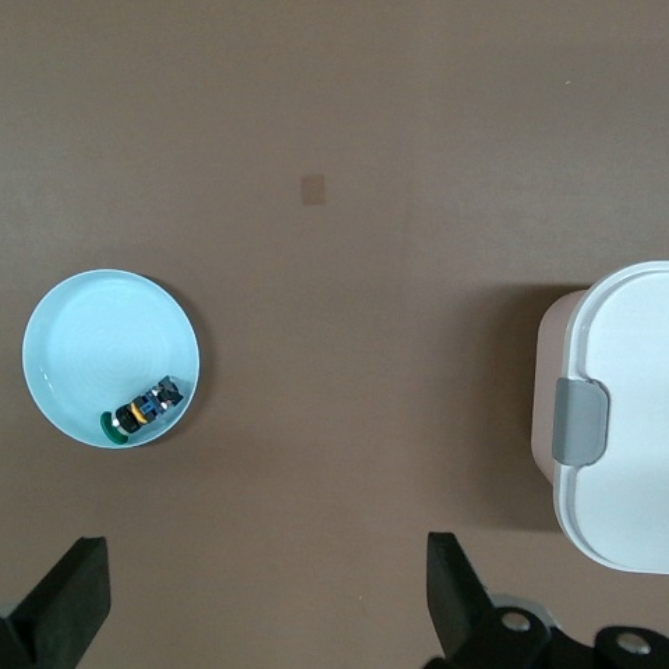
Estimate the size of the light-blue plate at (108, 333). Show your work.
Physical span ≈ 18.3 cm
Edge pixels: (110, 269), (110, 448)
Span in the image = 448 − 269 = 179 px
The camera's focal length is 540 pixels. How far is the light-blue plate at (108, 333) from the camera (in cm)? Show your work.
Distance = focal length × physical span / span in the image = 540 × 18.3 / 179 = 55.2 cm
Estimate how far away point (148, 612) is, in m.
0.59
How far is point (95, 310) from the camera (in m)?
0.56
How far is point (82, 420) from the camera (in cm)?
57.1
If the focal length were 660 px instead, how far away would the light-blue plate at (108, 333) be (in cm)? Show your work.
Distance = focal length × physical span / span in the image = 660 × 18.3 / 179 = 67.5 cm
